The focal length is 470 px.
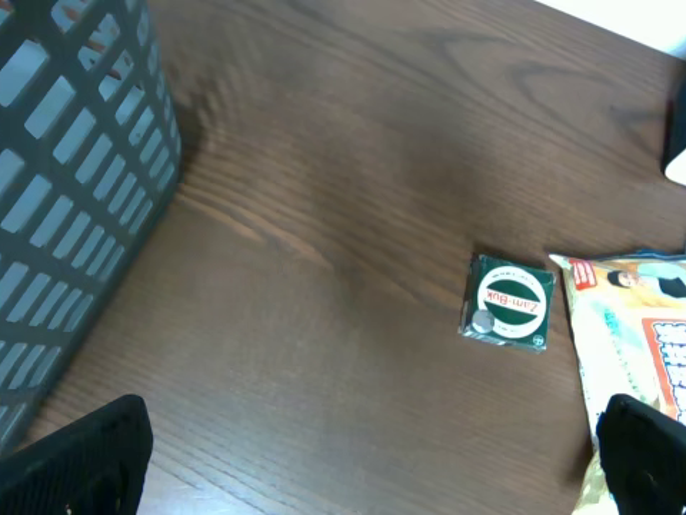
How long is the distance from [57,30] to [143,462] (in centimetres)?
16.4

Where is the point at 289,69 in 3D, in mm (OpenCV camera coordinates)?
(-49, -174, 432)

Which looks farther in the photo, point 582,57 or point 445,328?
point 582,57

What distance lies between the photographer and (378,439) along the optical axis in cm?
34.2

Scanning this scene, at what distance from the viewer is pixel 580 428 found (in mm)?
350

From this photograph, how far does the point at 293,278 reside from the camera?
374 millimetres

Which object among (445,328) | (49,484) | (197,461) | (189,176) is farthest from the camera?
(189,176)

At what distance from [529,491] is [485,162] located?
273 mm

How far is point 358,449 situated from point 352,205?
194 millimetres

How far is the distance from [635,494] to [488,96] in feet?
1.375

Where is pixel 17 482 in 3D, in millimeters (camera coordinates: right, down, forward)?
(-46, 32, 68)

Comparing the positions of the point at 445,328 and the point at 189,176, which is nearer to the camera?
the point at 445,328

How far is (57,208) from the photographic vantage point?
22.7cm

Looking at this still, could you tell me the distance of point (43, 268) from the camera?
239mm

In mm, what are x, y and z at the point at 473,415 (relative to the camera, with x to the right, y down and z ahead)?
(101, 121, 350)

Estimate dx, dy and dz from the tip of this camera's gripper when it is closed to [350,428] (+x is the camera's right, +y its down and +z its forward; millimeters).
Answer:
(1, 93, 248)

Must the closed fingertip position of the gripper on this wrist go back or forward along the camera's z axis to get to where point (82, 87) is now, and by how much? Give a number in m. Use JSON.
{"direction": "forward", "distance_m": 0.111}

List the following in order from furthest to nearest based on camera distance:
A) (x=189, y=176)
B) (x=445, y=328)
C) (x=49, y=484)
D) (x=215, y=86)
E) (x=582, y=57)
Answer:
1. (x=582, y=57)
2. (x=215, y=86)
3. (x=189, y=176)
4. (x=445, y=328)
5. (x=49, y=484)

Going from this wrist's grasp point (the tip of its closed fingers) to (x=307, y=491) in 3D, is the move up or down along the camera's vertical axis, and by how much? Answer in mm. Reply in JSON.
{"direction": "down", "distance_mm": 132}

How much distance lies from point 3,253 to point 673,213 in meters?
0.498

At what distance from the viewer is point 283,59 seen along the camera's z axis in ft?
1.425

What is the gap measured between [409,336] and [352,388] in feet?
0.196

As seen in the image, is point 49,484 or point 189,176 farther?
point 189,176

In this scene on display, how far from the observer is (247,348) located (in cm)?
35.7

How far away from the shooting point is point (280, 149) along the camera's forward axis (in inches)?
16.02

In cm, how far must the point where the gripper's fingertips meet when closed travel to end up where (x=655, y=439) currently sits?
5.1

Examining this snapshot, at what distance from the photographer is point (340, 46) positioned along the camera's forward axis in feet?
1.452
